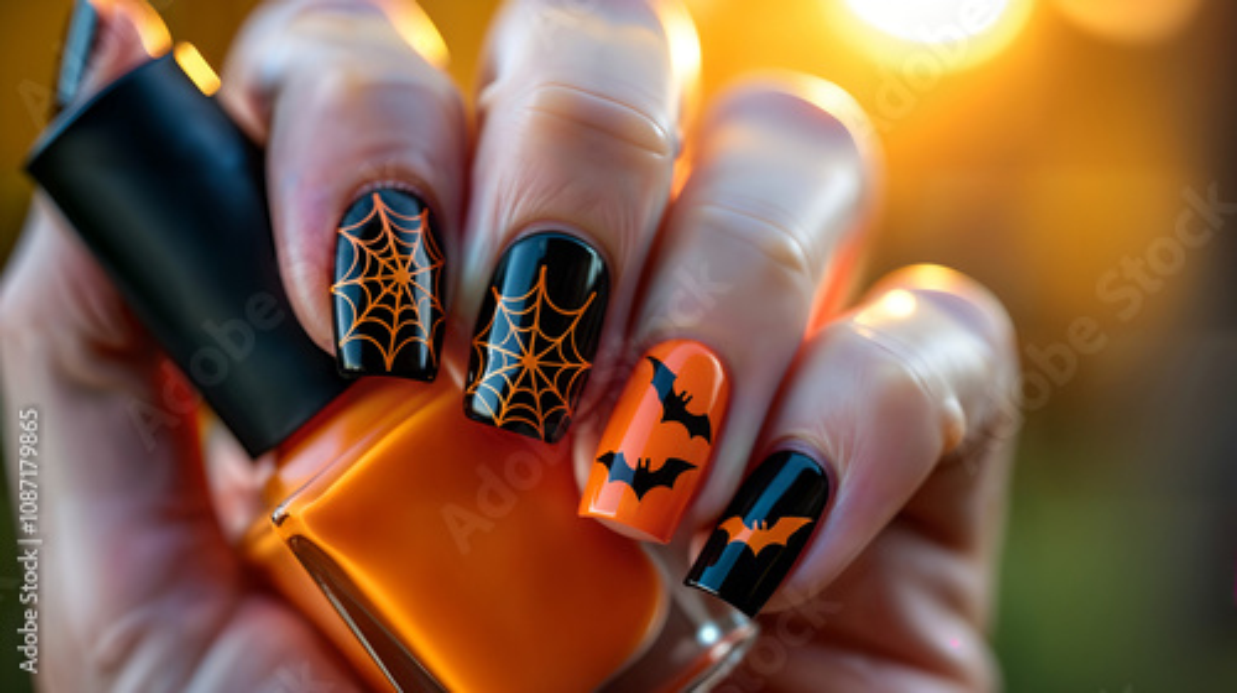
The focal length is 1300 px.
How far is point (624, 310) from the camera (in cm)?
11.3
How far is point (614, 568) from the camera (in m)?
0.11
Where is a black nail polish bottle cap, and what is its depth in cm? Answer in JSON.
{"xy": [186, 243], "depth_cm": 10.4}
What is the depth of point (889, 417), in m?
0.12
